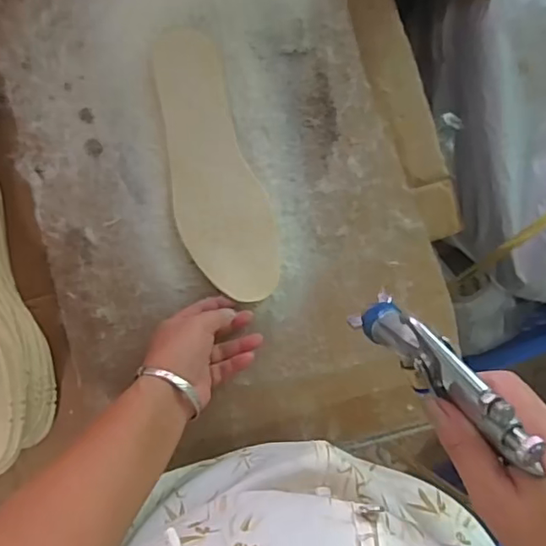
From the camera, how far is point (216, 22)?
0.55m

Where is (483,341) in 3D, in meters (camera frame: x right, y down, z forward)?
(0.294, 0.098, 0.805)

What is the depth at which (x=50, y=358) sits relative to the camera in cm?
52.0

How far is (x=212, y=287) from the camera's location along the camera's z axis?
1.791 ft

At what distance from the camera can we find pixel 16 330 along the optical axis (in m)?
0.48

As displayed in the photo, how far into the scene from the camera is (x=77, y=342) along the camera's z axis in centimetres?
52.9

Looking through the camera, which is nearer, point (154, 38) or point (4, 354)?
point (4, 354)

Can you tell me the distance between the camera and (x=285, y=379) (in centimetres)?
55.4

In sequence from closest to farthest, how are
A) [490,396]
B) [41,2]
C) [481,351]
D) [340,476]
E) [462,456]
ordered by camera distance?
[490,396] < [462,456] < [340,476] < [41,2] < [481,351]

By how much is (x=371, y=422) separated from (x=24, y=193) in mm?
415

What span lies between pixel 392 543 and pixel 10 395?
33.1 centimetres

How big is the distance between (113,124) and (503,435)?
43.5 centimetres

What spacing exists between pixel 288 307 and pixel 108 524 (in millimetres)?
272

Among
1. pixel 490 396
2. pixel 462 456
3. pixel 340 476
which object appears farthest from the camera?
pixel 340 476

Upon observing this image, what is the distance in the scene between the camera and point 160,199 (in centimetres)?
54.1

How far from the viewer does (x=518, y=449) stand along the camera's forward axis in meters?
0.27

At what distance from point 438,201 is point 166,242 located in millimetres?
286

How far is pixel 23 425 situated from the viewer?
1.509 ft

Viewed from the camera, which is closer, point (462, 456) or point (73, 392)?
point (462, 456)

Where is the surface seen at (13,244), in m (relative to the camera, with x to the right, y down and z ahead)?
(-0.262, -0.028, 0.542)

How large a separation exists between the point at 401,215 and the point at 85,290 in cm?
32.5

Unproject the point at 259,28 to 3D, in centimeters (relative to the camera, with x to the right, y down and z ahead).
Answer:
(-1.6, -24.3, 55.6)

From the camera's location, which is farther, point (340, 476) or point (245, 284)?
point (245, 284)
